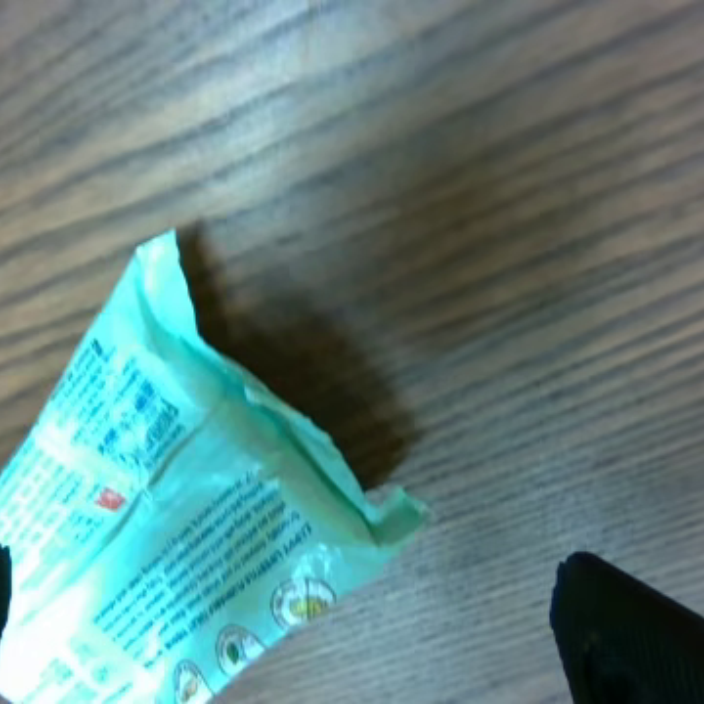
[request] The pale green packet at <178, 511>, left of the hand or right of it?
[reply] left
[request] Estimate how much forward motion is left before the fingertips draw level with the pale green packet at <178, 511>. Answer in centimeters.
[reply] 2.9 cm
